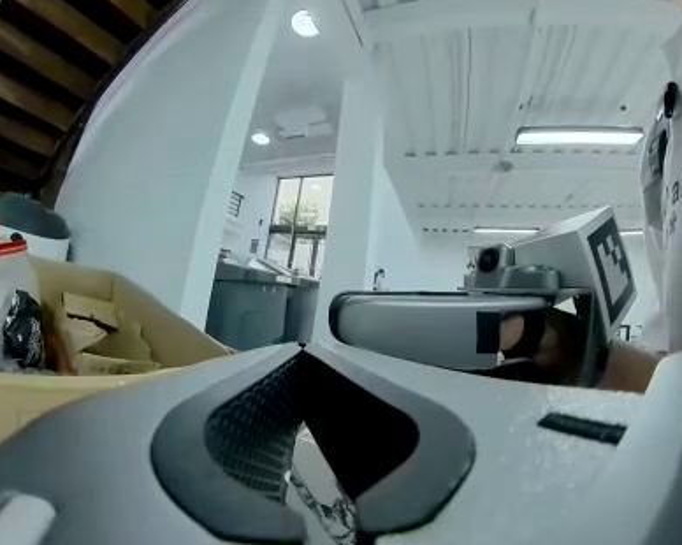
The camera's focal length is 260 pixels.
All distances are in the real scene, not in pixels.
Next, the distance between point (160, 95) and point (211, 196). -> 75.3 centimetres
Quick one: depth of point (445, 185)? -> 366.8 centimetres
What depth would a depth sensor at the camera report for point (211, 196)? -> 64.8 centimetres
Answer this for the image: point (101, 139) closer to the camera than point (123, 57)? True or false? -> False
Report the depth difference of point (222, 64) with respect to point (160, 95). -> -14.3 centimetres
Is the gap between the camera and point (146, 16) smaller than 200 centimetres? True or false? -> True
